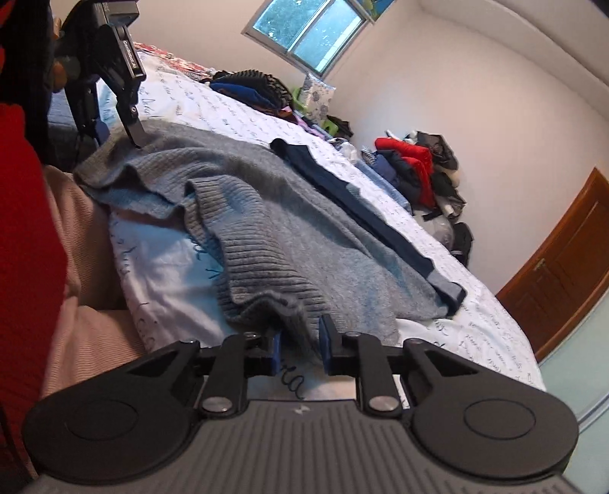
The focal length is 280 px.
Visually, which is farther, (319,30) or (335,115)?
(335,115)

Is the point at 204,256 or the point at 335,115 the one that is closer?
the point at 204,256

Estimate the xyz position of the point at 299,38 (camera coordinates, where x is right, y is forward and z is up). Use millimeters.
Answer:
(-19, 2152, 2068)

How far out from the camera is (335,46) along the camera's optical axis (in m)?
2.446

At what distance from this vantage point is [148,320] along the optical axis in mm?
149

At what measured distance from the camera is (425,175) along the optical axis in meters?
1.978

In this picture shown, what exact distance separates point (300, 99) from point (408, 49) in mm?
1553

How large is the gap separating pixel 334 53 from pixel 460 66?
4.596 ft

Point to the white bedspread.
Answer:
[244,114]

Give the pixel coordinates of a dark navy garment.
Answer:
(343, 190)

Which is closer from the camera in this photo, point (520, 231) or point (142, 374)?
point (142, 374)

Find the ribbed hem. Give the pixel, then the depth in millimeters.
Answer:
[274, 300], 136 millimeters

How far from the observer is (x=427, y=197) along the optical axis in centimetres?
206.5

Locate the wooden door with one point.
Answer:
[563, 266]

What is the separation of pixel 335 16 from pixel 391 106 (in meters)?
1.171

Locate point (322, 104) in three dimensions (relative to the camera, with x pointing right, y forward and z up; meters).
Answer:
(0.207, 2.551, 1.488)

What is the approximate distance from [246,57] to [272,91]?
5.565 feet

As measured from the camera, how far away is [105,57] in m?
0.150

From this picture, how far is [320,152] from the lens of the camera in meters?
0.843

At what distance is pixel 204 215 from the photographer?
186 mm

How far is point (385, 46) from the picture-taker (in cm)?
265.2
